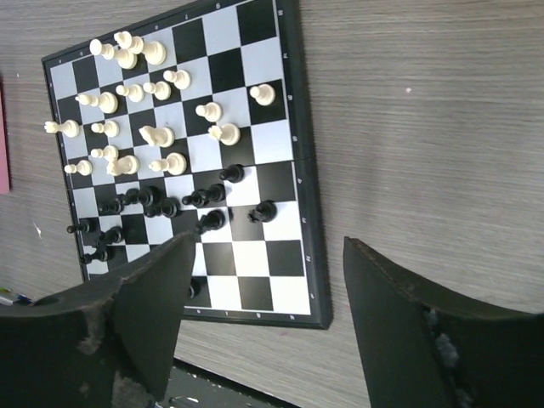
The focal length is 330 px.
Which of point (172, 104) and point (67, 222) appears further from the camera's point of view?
point (67, 222)

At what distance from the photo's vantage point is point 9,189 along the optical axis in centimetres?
42.3

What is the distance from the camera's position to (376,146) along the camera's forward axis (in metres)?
0.25

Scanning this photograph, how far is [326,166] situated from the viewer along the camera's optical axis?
0.27 metres

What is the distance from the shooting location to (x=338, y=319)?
0.28m

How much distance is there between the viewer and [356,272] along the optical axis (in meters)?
0.12

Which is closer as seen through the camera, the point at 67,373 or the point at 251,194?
the point at 67,373

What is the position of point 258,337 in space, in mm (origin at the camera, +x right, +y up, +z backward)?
(-14, -128, -316)

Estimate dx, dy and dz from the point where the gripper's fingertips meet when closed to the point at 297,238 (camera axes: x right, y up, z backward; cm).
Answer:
(2.2, -1.0, -12.1)

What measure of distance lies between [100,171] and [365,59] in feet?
0.89

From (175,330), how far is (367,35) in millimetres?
235

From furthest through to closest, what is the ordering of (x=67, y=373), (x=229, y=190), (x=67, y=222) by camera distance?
1. (x=67, y=222)
2. (x=229, y=190)
3. (x=67, y=373)

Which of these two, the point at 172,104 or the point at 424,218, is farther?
the point at 172,104

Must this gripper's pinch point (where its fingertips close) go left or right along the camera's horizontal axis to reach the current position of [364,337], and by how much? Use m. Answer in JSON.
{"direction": "right", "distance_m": 0.034}

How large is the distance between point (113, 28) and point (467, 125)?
1.086ft

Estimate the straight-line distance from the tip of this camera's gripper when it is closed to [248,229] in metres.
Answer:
0.14

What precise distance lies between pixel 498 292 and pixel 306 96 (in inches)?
7.92

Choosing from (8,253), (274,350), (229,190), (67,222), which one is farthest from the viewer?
(8,253)

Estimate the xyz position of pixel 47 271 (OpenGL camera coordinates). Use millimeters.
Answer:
(-287, -86, -418)

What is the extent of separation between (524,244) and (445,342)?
0.22m

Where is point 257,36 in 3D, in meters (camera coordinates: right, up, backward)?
(-0.013, 0.130, -0.258)

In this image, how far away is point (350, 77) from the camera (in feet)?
0.83

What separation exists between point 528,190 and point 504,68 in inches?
3.25

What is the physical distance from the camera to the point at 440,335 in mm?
62

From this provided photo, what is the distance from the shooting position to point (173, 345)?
0.12 m

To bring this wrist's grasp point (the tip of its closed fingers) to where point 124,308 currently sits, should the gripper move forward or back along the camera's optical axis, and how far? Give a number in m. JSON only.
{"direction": "back", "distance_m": 0.069}

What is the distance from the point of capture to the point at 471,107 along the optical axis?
0.23 m
